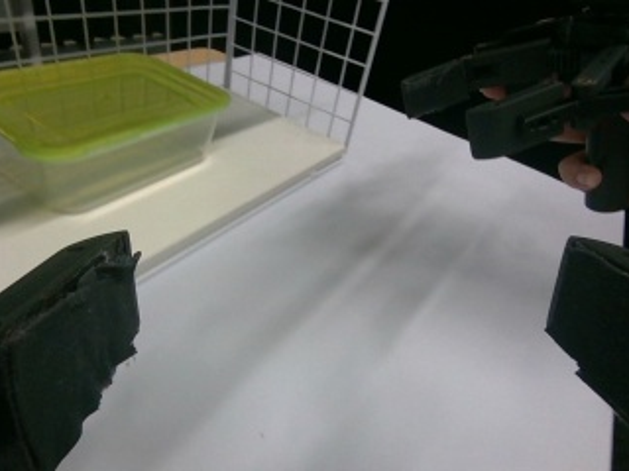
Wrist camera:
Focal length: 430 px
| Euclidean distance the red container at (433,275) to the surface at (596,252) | not visible |
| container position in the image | (83,134) |
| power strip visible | NO |
